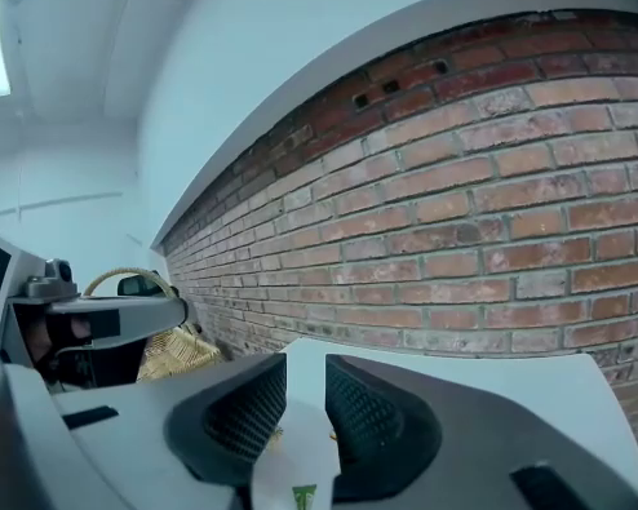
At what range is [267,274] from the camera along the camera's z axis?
71.2cm

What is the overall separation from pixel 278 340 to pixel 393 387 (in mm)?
770

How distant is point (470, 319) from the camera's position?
13.79 inches

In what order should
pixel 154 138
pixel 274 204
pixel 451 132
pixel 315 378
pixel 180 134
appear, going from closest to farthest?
pixel 451 132
pixel 315 378
pixel 274 204
pixel 180 134
pixel 154 138

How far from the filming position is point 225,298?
38.40 inches

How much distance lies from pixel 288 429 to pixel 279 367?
12.46 inches

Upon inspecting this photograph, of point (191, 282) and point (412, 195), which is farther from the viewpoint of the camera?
point (191, 282)

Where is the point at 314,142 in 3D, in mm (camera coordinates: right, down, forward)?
(-9, -310, 498)

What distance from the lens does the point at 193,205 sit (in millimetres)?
1044

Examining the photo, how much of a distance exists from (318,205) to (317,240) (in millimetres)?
98

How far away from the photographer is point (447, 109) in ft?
1.007

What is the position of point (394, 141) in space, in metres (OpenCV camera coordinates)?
(0.167, -0.247, 0.384)

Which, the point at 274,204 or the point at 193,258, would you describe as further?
the point at 193,258

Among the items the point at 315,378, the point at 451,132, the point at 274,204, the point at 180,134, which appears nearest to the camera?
the point at 451,132

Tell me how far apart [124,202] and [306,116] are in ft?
7.736

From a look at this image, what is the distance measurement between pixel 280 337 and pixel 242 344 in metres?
0.381

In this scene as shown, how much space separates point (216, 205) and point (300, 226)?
0.552 metres

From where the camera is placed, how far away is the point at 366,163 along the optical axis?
16.99 inches

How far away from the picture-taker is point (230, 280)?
2.945 ft

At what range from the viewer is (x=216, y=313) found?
1.095 meters

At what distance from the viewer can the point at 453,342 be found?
1.228 feet

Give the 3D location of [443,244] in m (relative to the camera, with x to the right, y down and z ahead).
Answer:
(0.255, -0.022, 0.368)
